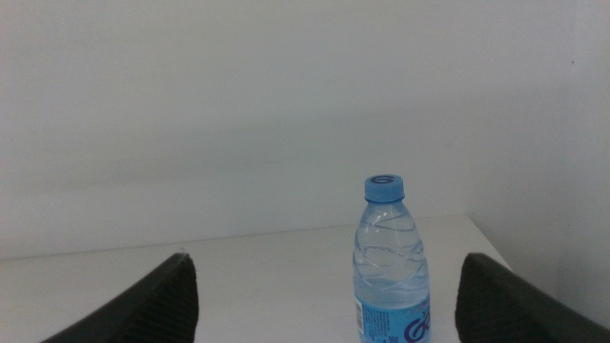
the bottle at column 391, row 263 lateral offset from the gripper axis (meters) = 0.065 to the right
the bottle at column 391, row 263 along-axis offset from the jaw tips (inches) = 8.1
